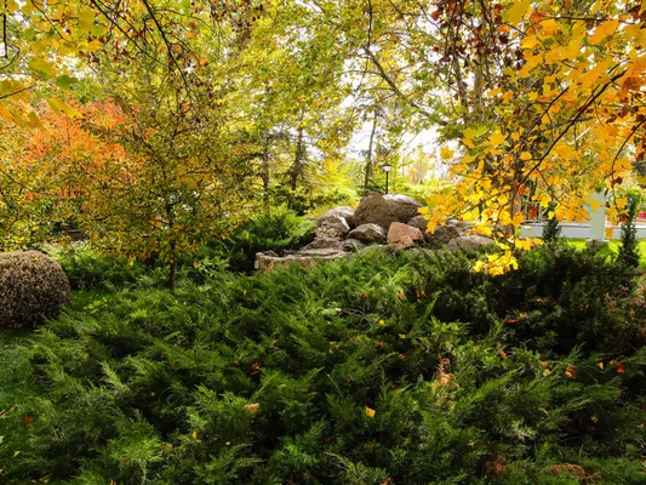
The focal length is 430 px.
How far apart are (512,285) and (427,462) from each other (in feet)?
6.86

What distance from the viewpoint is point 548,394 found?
87.3 inches

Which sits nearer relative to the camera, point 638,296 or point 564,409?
point 564,409

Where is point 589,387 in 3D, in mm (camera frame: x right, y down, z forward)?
(1475, 802, 2378)

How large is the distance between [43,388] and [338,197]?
1034 cm

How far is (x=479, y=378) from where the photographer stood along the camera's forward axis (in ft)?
8.60

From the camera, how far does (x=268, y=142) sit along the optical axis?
13.0 meters

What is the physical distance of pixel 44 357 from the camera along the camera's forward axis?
11.9ft

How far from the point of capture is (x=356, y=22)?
17.1 ft

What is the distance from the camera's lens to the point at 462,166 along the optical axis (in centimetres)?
186

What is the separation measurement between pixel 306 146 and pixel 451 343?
11.2m

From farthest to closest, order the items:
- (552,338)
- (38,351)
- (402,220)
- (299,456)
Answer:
(402,220) → (38,351) → (552,338) → (299,456)

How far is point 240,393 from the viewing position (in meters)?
2.38

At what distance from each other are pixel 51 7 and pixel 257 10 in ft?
5.76

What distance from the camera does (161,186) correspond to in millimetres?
4442

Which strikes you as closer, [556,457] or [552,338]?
[556,457]

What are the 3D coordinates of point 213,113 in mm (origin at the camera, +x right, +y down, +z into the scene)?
(-1222, -1444, 4787)

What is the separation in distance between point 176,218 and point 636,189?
49.3 ft

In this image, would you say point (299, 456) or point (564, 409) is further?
point (564, 409)

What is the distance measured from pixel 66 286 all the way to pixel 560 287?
5.51 metres

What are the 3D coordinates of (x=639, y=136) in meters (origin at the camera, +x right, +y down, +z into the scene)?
(1.20, -0.40, 1.63)

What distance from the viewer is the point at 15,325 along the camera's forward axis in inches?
194

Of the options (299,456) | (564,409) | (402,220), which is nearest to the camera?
(299,456)
